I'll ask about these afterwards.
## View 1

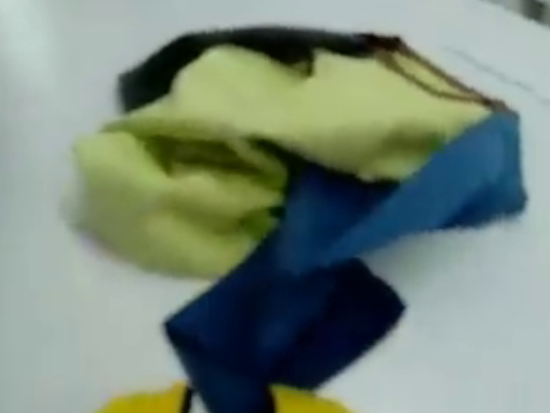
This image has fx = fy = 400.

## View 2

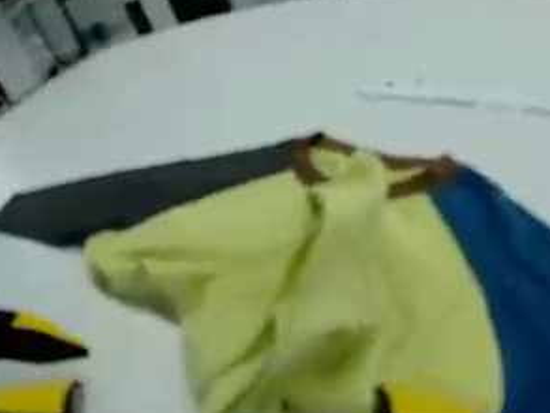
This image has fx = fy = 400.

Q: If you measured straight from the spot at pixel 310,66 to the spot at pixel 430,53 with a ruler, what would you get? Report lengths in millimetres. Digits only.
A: 174
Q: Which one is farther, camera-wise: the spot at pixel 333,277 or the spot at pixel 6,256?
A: spot at pixel 6,256
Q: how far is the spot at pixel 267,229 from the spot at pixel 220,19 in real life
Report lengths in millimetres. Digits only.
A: 1049
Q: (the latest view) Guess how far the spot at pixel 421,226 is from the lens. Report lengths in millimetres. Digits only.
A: 242
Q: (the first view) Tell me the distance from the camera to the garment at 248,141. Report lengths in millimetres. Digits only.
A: 171
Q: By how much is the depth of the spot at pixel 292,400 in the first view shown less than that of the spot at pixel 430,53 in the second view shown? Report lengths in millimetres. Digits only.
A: 363
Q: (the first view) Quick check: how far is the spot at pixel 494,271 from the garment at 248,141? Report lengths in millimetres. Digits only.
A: 143
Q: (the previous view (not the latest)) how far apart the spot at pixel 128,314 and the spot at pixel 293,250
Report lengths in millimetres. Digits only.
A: 74
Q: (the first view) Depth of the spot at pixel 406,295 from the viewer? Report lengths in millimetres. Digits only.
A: 170
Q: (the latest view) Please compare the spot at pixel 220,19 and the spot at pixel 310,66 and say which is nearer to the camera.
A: spot at pixel 310,66
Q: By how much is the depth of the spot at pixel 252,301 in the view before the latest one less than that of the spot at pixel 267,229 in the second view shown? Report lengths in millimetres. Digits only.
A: 131
